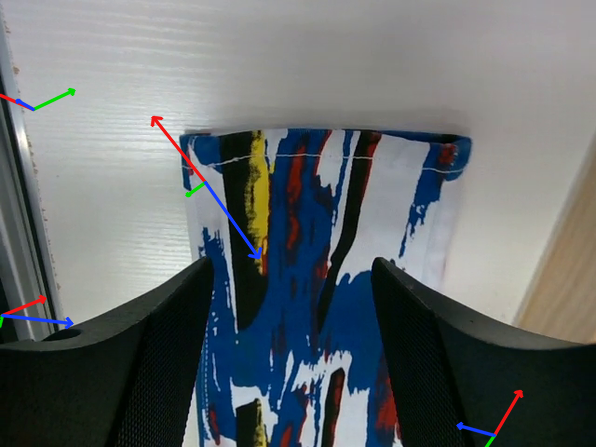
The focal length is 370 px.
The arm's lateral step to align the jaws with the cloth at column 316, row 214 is 0.6 inches to the right.
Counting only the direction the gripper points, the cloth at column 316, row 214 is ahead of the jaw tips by 2.3 inches.
